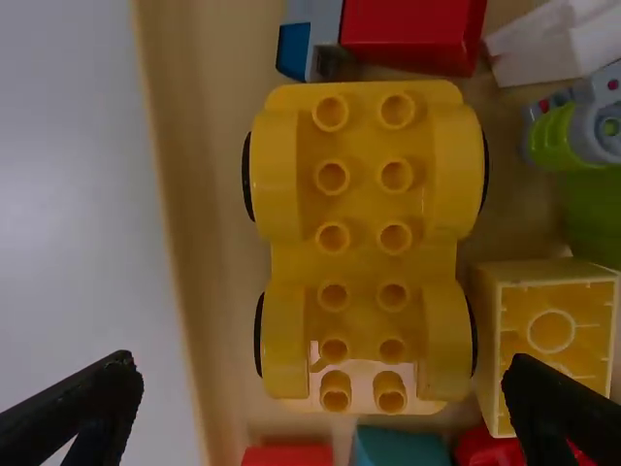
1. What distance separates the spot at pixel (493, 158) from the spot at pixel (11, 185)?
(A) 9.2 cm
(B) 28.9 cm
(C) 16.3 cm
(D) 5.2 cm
C
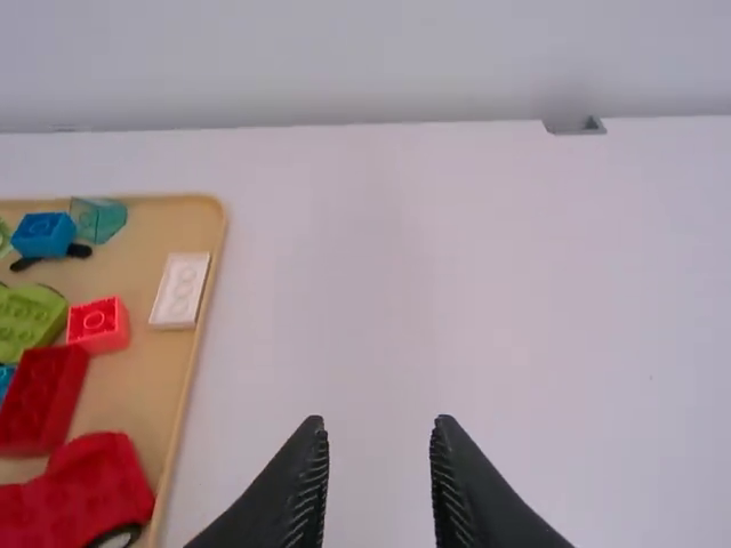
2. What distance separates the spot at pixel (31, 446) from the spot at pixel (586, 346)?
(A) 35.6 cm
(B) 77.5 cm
A
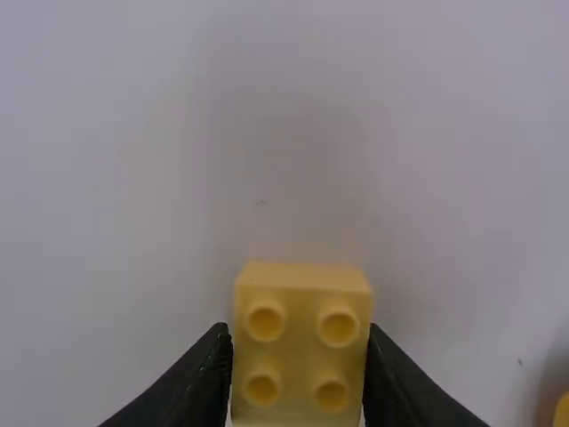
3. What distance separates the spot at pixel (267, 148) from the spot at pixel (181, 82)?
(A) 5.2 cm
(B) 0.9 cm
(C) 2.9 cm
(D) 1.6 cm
C
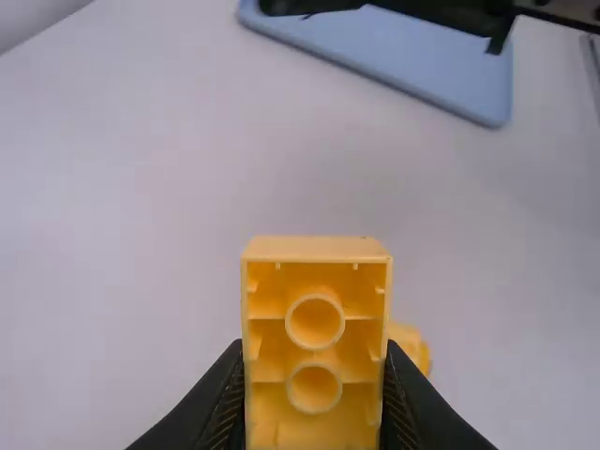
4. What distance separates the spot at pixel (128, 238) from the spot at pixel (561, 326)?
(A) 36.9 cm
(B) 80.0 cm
A
